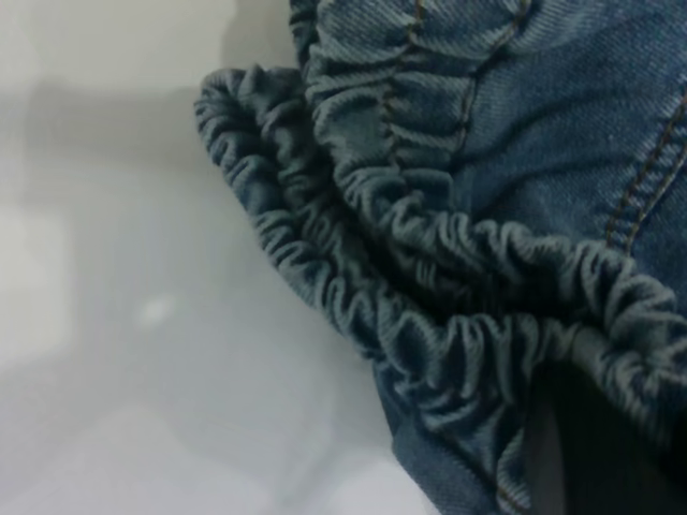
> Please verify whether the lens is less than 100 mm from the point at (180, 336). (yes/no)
No
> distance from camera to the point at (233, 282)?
180 mm
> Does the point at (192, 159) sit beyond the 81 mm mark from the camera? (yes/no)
Yes
